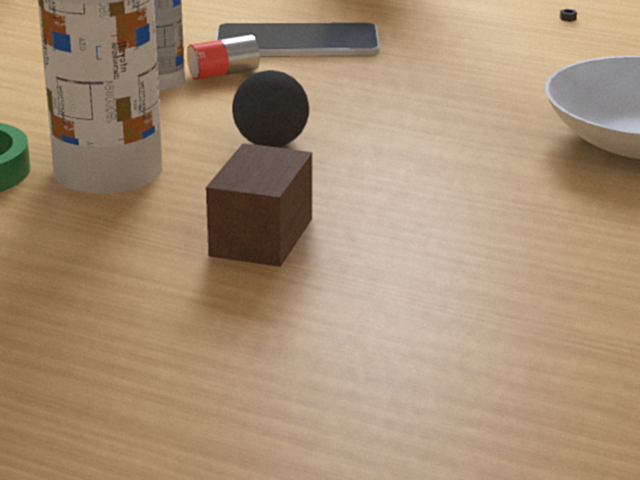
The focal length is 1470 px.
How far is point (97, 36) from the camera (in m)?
1.09
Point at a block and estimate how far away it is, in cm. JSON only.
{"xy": [259, 204], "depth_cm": 103.0}
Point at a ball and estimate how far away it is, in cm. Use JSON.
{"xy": [270, 108], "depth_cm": 119.0}
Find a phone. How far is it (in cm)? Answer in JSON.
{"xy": [307, 38], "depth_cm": 144.2}
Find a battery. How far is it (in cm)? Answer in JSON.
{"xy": [223, 57], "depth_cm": 135.6}
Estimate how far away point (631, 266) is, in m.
1.05
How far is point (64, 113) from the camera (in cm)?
113.0
